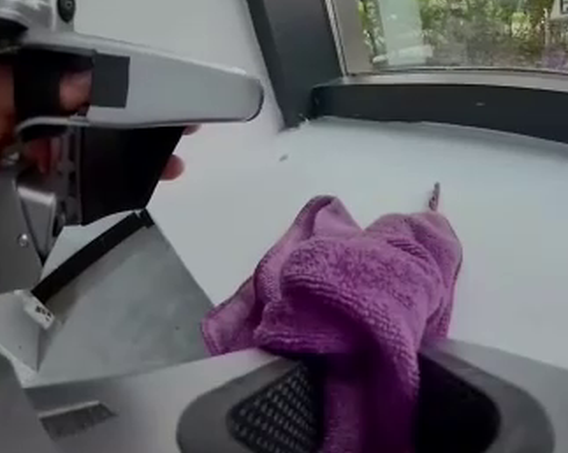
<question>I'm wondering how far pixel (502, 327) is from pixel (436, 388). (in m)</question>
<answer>about 0.061 m</answer>
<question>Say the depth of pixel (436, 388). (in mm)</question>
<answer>about 68 mm</answer>
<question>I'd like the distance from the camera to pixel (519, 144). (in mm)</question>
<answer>about 172 mm</answer>
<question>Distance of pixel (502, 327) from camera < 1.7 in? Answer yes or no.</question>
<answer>no</answer>
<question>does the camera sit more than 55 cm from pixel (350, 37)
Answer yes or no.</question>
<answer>no</answer>
